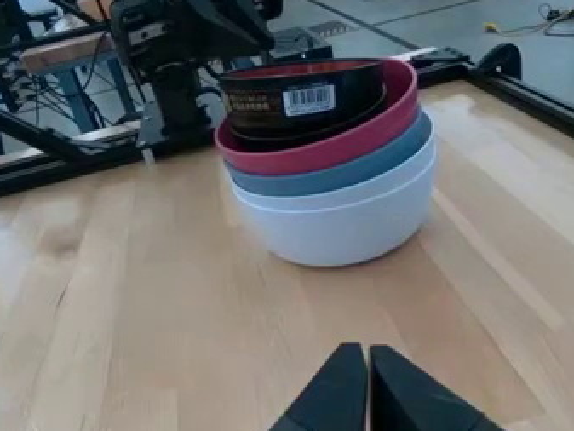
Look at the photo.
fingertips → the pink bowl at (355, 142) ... 256 mm
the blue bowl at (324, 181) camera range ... 354 mm
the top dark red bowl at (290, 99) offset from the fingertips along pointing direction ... 258 mm
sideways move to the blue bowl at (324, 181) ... 6 mm to the left
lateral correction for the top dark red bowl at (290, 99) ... 27 mm to the left
